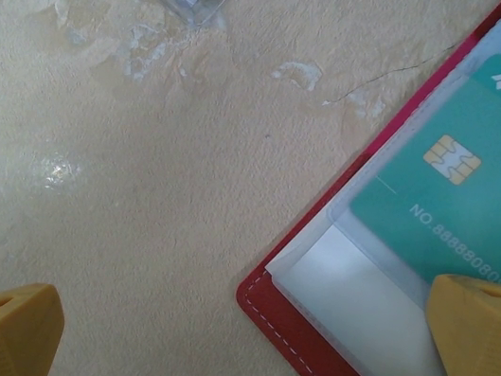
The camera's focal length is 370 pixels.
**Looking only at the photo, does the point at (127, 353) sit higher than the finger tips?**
No.

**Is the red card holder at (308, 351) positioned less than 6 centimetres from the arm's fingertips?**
Yes.

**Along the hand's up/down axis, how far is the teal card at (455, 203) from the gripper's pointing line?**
2.2 centimetres up.

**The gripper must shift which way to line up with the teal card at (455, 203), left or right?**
Right.

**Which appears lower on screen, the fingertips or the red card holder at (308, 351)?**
The red card holder at (308, 351).

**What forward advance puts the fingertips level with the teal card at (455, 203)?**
0.9 centimetres.

